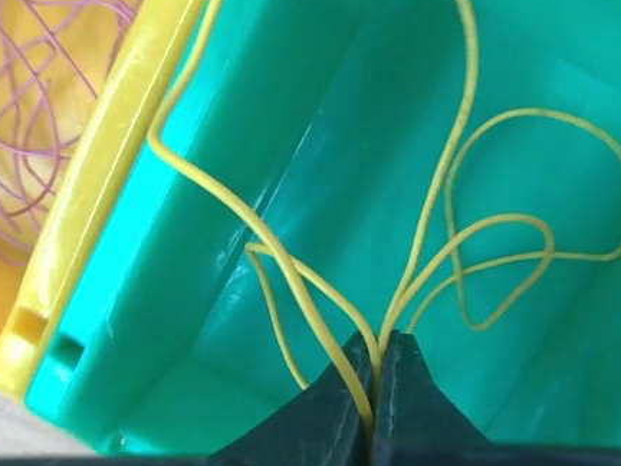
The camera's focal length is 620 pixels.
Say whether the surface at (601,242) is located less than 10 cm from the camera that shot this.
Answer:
No.
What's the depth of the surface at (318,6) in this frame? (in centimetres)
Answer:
Its depth is about 14.1 cm.
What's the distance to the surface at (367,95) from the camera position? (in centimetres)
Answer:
18.8 cm or so.
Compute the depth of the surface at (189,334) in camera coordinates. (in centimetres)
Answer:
It's about 19.9 cm away.
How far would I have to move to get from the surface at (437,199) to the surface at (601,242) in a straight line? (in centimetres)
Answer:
Straight line: 5.2 cm.
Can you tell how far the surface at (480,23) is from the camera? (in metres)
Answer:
0.177 m.
